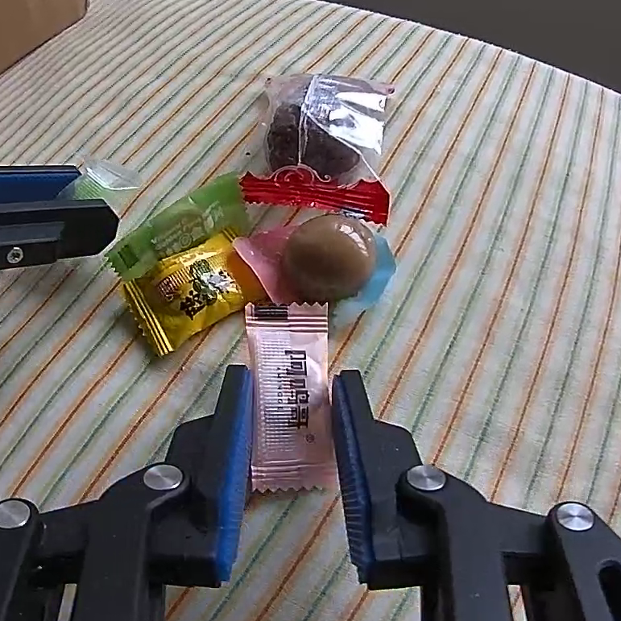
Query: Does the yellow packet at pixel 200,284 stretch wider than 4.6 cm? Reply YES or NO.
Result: NO
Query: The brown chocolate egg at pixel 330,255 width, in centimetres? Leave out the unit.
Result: 2.7
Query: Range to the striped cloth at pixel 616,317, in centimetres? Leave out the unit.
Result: 13.9
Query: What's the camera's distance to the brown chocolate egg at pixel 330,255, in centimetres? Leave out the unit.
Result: 14.3
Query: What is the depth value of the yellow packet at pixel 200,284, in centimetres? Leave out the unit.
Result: 14.7
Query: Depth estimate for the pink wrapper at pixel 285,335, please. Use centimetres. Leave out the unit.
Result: 12.9
